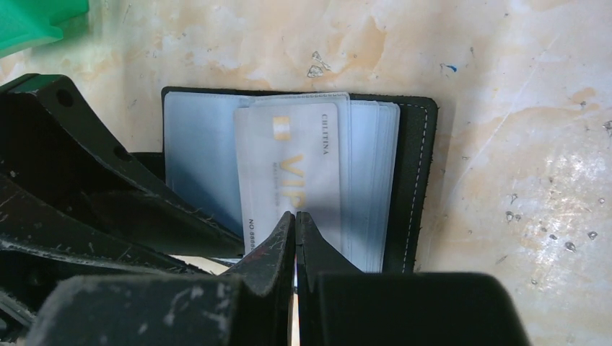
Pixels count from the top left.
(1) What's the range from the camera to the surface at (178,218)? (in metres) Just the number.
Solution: 0.157
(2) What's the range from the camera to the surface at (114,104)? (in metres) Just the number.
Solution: 0.222
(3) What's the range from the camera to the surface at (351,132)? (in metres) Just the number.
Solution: 0.137
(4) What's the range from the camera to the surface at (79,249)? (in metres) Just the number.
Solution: 0.117
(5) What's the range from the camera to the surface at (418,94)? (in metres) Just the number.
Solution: 0.126
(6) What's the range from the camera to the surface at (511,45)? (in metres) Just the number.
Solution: 0.110
